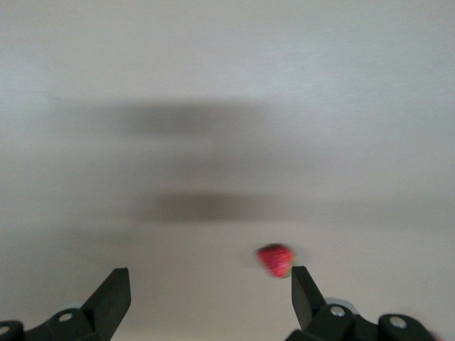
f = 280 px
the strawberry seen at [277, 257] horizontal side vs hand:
Right.
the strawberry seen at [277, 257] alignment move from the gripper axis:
6.1 cm right / 4.2 cm down.
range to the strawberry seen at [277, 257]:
28.2 cm.
